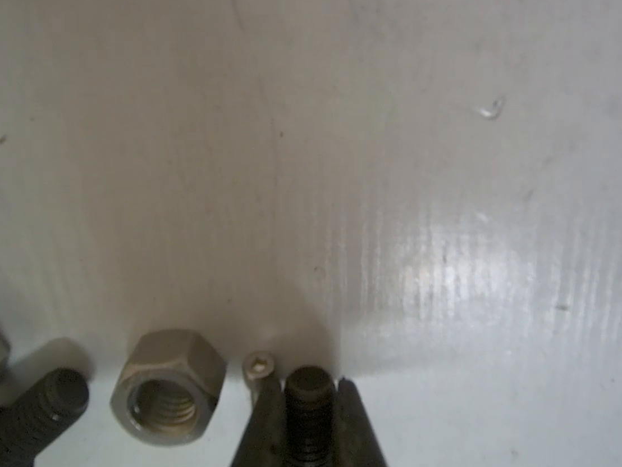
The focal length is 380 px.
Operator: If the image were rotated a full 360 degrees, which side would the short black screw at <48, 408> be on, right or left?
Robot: left
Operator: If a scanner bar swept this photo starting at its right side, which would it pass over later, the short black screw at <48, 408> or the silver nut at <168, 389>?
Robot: the short black screw
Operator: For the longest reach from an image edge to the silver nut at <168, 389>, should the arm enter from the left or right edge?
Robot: right
